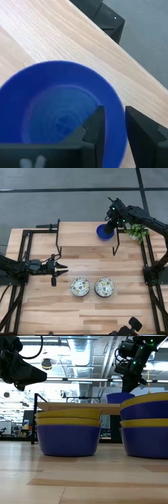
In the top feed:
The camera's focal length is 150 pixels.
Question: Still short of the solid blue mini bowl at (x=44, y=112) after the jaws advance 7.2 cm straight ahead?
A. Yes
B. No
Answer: B. No

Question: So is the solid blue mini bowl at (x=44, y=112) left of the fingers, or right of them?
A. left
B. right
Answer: A. left

